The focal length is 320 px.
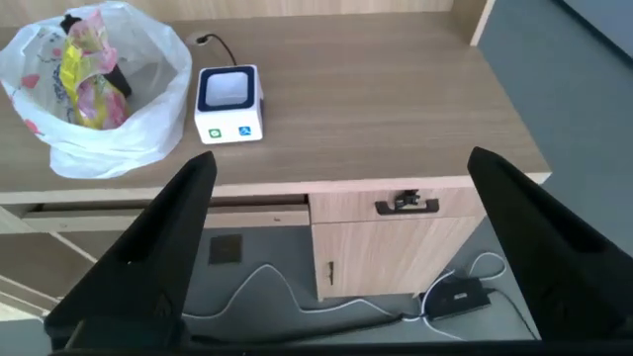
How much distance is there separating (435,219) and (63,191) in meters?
0.618

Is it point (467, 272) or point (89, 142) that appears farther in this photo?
point (467, 272)

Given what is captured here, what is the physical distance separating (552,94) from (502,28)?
0.570m

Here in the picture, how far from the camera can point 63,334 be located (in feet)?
0.202

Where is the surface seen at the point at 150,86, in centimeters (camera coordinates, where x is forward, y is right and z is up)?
(60.0, -30.5, 17.2)

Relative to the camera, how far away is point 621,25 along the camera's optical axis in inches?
72.35

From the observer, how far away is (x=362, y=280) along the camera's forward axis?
2.941 ft

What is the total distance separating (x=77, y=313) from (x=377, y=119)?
1.688ft

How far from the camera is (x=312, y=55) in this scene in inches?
25.39

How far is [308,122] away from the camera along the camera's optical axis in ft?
1.757

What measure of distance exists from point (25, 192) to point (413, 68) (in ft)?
2.218

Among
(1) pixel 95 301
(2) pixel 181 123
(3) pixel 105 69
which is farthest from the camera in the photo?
(2) pixel 181 123

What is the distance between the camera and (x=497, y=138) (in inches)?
20.16

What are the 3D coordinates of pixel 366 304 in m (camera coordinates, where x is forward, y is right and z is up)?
(1.041, 0.170, -0.408)

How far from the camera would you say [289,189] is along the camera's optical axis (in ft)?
1.549

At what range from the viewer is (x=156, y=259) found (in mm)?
77

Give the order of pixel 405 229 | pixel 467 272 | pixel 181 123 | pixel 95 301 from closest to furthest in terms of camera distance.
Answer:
pixel 95 301, pixel 181 123, pixel 405 229, pixel 467 272

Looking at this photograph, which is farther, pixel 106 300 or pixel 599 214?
pixel 599 214

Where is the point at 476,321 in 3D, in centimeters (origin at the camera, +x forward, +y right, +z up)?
(102.6, 52.1, -46.1)

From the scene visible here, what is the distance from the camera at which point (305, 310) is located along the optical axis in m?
1.015

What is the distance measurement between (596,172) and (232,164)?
159.6 centimetres

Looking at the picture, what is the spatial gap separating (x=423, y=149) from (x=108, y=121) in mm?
457
